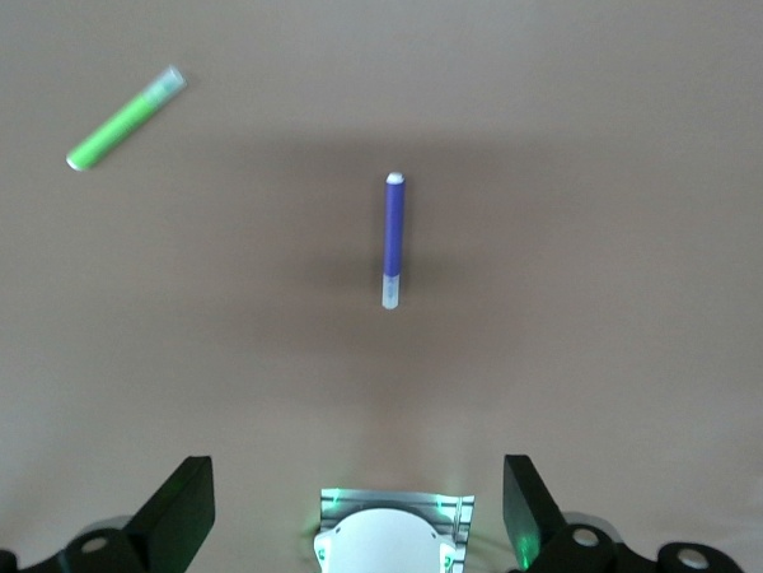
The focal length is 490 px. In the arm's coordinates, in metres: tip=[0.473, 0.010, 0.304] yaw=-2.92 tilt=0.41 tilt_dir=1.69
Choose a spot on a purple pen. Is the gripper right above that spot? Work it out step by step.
Purple pen: pixel (393, 198)
Going straight down, the gripper lands at: (391, 187)
Offset right in the image ≈ 0.002 m
Offset up in the image ≈ -0.010 m
Image right, in the arm's axes = (cos(yaw), sin(yaw)) = (cos(-2.92), sin(-2.92)) = (-0.976, -0.220)
Image up, in the arm's axes = (-sin(yaw), cos(yaw)) = (0.220, -0.976)
Move = offset right · image right + offset up · image up = 0.002 · (-0.976, -0.220) + (-0.010) · (0.220, -0.976) = (-0.004, 0.009) m
Target = tip + move = (0.473, 0.010) + (-0.004, 0.009) = (0.469, 0.019) m
Distance to move = √((-0.004)² + 0.009²) = 0.010 m
Lined up (within 0.02 m)? 0.010 < 0.02, so yes
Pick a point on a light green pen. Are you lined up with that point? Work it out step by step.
Light green pen: pixel (171, 83)
Going straight down, the gripper lands at: (391, 187)
Offset right in the image ≈ -0.177 m
Offset up in the image ≈ 0.088 m
Image right, in the arm's axes = (cos(yaw), sin(yaw)) = (cos(-2.92), sin(-2.92)) = (-0.976, -0.220)
Image up, in the arm's axes = (-sin(yaw), cos(yaw)) = (0.220, -0.976)
Move = offset right · image right + offset up · image up = -0.177 · (-0.976, -0.220) + 0.088 · (0.220, -0.976) = (0.192, -0.047) m
Target = tip + move = (0.473, 0.010) + (0.192, -0.047) = (0.665, -0.037) m
Distance to move = √(0.192² + (-0.047)²) = 0.198 m
Lined up (within 0.02 m)? 0.198 ≥ 0.02, so no
